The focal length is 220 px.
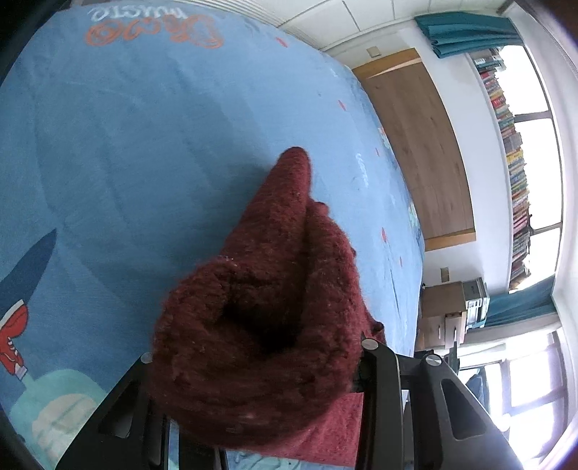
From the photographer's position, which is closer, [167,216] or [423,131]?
[167,216]

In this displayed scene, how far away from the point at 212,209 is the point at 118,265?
8.1 cm

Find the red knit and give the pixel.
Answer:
[260, 307]

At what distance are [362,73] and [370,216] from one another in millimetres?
1267

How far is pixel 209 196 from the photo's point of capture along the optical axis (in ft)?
0.52

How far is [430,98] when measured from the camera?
1.03 m

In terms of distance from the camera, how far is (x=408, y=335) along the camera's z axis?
0.80 metres

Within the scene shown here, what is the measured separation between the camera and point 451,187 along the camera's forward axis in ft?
4.22

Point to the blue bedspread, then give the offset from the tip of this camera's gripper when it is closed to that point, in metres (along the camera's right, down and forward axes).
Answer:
(144,144), offset (-0.100, -0.103, -0.014)

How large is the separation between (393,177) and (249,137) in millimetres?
1038

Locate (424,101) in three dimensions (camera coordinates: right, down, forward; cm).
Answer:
(88.5, -95.0, 106.0)

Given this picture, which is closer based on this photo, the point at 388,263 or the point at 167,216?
the point at 167,216

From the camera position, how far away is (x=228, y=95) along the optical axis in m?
0.20

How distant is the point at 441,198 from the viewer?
1360 mm

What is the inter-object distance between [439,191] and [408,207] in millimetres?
351

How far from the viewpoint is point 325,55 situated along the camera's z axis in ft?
2.21

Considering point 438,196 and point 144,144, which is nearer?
point 144,144

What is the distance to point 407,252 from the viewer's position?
94.4 centimetres

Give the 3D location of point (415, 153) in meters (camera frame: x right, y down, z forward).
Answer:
(0.863, -0.632, 1.288)
